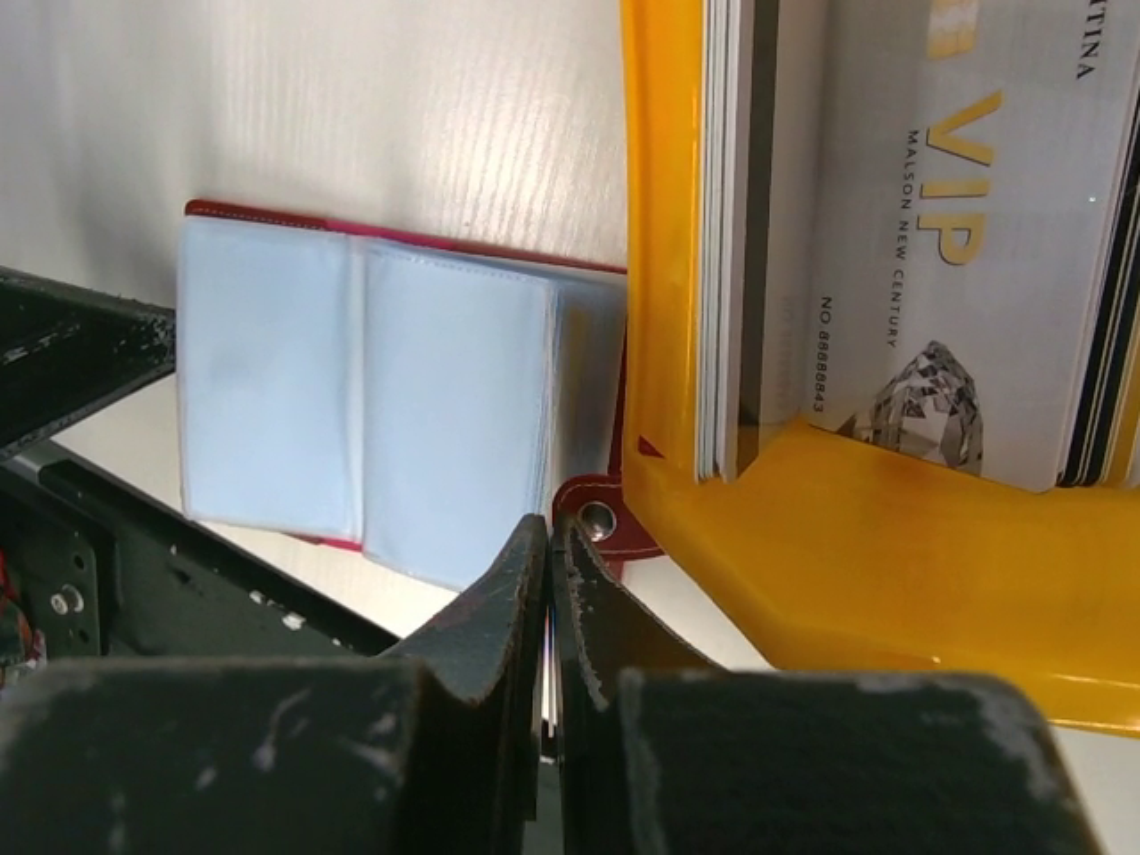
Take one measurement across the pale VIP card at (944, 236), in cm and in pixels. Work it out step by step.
True size ≈ 5.0 cm
Opposite edges: (816, 227), (1104, 248)
Size in the image = √((1104 - 816)² + (248 - 227)²) = 289 px
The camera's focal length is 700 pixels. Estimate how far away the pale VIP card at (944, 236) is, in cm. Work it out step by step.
Distance from the camera = focal length · true size / size in the image = 700 · 5.0 / 289 = 12.1 cm
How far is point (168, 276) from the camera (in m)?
0.238
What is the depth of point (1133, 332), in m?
0.105
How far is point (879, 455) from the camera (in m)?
0.133
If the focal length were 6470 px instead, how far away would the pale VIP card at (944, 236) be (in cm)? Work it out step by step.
Distance from the camera = focal length · true size / size in the image = 6470 · 5.0 / 289 = 111.9 cm
